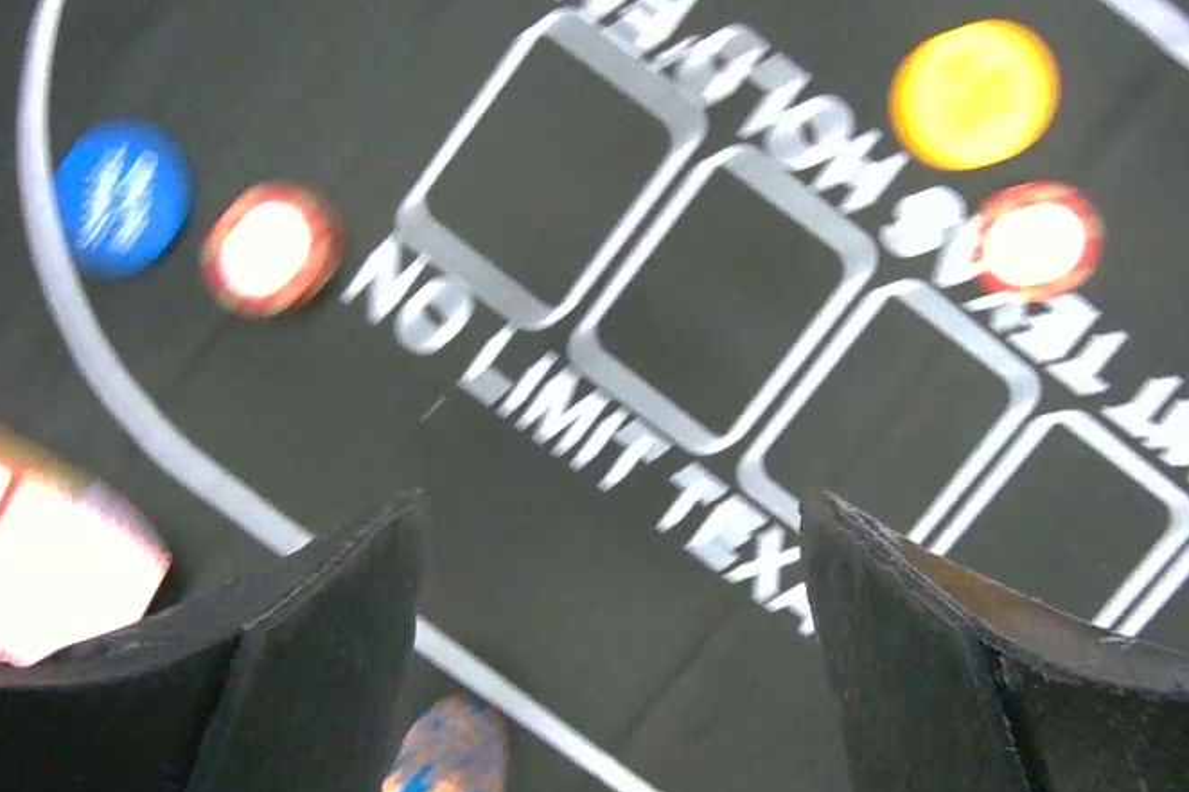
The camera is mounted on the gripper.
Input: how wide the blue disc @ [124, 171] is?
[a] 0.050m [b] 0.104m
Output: a
